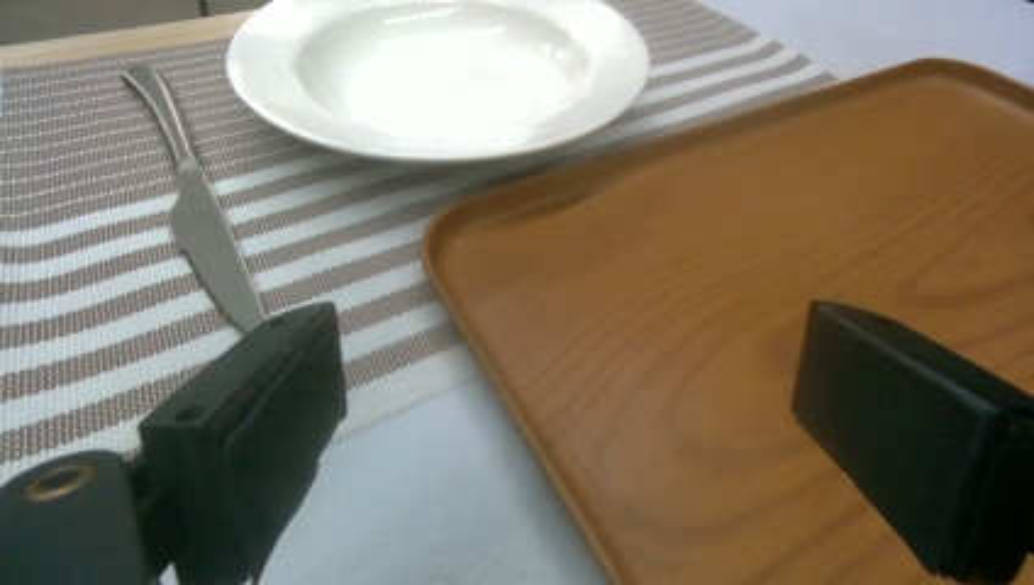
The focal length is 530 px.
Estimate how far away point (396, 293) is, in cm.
20.6
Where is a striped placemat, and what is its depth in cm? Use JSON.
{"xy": [113, 322], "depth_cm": 19.0}
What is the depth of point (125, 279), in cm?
20.3
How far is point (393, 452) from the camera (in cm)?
16.6
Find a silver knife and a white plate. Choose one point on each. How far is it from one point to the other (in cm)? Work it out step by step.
Silver knife: pixel (203, 235), depth ≈ 21.8 cm
White plate: pixel (403, 79), depth ≈ 29.8 cm
Offset in the image plane ≈ 11.7 cm
Depth offset = 29.8 − 21.8 = 8.0 cm
Total distance = √(offset in the image plane² + depth offset²) = √(11.7² + 8.0²) = 14.2 cm
